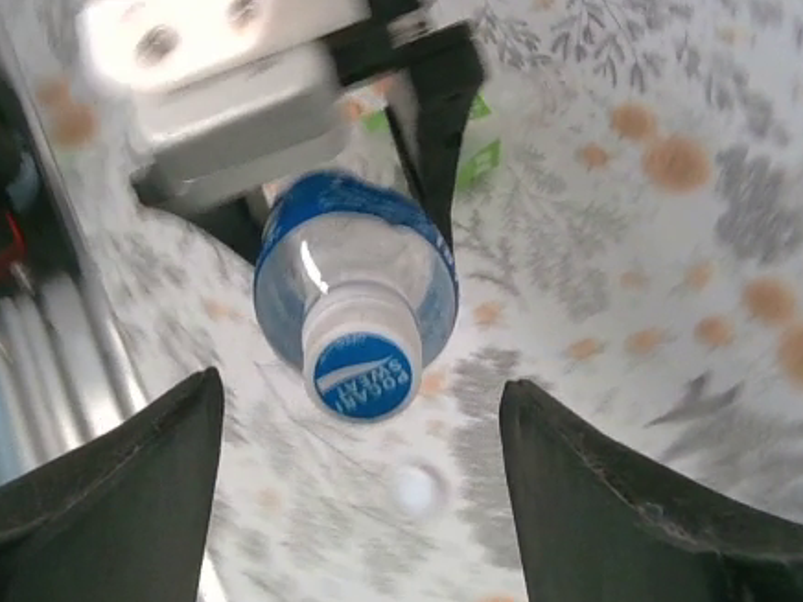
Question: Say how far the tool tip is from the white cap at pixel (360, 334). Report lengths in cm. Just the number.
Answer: 2.9

